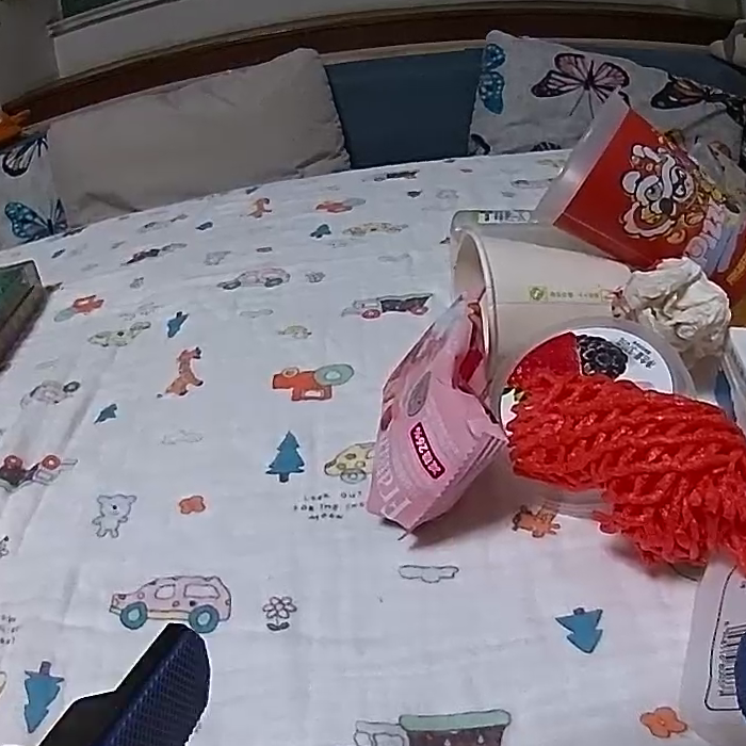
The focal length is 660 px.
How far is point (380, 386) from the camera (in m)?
0.339
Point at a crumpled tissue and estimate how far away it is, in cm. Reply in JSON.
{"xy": [682, 307], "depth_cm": 28.1}
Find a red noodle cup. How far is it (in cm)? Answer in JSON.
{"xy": [666, 200], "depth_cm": 29.0}
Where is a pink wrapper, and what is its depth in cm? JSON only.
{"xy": [432, 424], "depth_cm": 23.7}
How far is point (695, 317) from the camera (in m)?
0.274
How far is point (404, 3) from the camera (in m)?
1.654
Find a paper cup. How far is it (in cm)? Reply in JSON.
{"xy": [533, 291], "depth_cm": 30.1}
